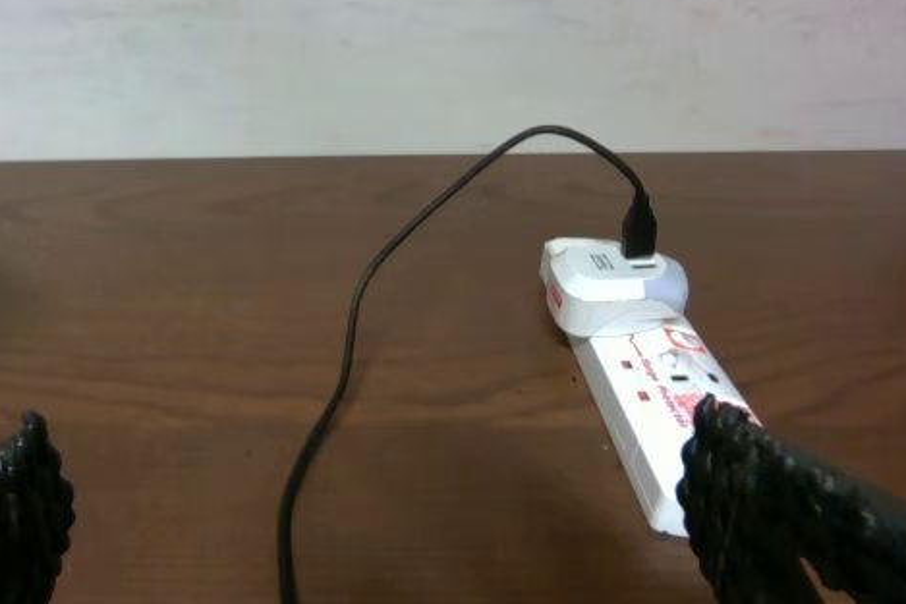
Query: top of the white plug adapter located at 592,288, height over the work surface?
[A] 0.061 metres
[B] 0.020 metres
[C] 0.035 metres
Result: A
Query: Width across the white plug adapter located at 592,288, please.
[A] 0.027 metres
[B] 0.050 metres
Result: B
